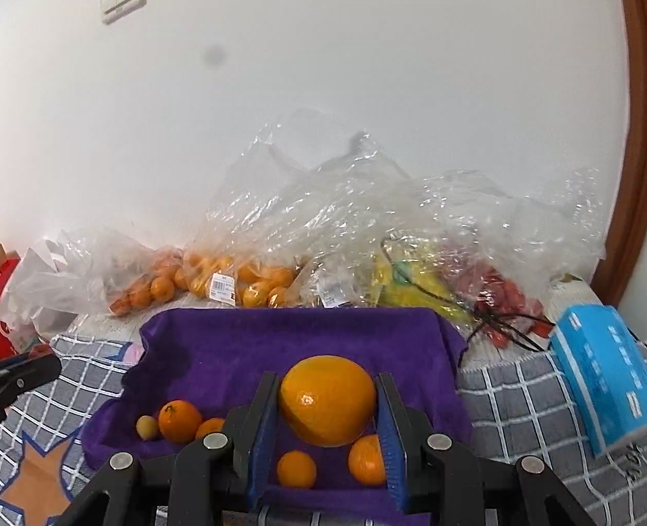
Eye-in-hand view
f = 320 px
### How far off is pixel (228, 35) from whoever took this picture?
About 13.1 inches

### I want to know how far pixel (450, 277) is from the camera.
About 13.5 inches

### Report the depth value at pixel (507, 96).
About 13.2 inches

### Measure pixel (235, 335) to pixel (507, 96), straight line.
About 18.7 inches

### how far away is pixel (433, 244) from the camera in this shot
About 13.5 inches

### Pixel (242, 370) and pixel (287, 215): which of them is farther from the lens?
Pixel (287, 215)

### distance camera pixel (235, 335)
About 14.3 inches

